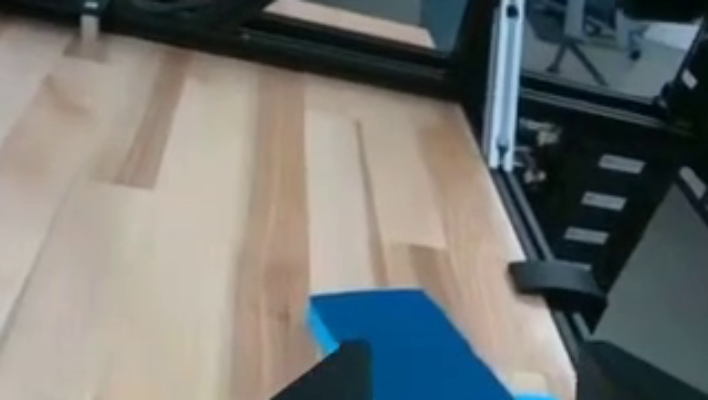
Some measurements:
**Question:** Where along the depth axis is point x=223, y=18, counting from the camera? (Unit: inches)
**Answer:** 24.0in.

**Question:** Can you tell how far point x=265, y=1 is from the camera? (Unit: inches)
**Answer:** 23.6in.

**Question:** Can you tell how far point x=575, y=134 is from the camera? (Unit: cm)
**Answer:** 67.2cm.

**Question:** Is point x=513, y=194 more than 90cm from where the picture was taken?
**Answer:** No.

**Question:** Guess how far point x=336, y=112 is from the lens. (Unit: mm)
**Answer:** 580mm.

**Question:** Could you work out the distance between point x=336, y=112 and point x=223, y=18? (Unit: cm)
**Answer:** 12.5cm.

